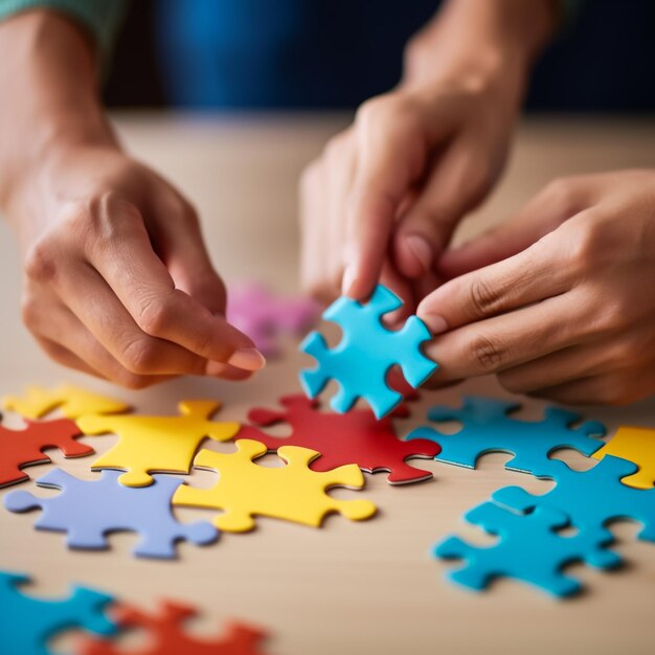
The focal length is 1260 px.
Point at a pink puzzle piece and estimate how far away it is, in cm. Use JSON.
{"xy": [269, 315], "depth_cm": 50.8}
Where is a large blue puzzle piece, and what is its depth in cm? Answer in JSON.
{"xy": [507, 434], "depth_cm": 41.1}
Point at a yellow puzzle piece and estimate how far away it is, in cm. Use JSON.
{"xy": [273, 488], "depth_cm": 38.2}
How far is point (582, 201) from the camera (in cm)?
43.0
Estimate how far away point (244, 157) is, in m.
0.672
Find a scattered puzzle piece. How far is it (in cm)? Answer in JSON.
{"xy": [343, 438], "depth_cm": 41.0}
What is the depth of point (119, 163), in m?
0.446
